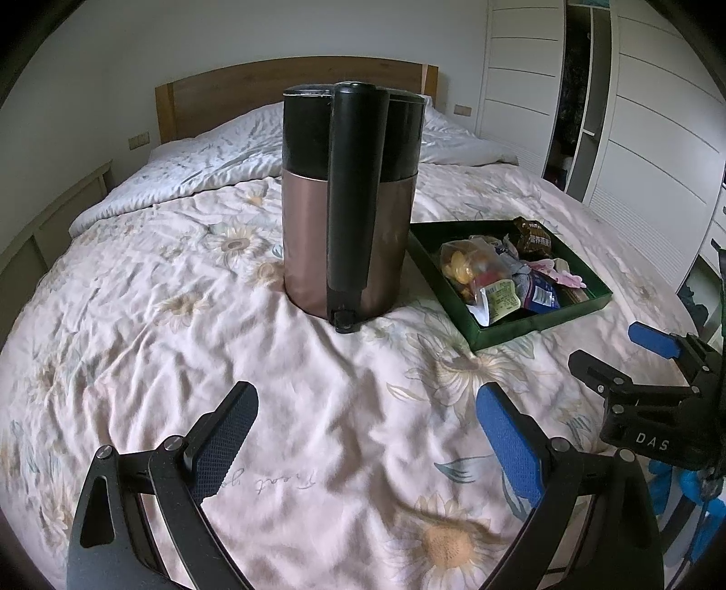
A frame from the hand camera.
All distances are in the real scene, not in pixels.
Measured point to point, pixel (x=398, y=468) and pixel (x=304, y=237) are 214 millimeters apart.
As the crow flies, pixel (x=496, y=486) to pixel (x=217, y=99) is 1937 millimeters.
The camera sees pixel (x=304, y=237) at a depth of 252 millimeters.
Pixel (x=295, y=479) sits 173 millimeters from the camera.
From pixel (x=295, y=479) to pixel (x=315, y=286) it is 183 millimeters.
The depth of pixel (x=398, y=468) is 185 millimeters.
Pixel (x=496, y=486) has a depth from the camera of 168 millimeters.
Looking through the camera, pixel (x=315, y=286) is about 281 millimeters away.
